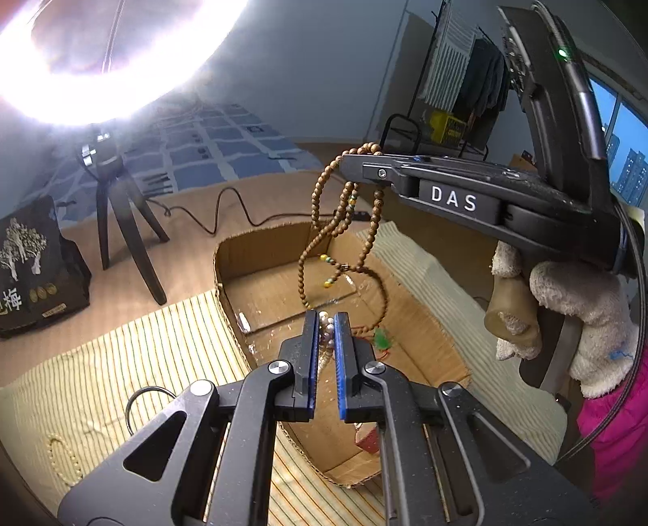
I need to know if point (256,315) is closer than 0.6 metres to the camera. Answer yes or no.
Yes
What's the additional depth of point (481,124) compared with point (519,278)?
Approx. 1.670 metres
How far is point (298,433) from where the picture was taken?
Approx. 0.178 metres
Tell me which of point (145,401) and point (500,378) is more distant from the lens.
Point (500,378)
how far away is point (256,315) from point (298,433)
Approx. 0.131 metres
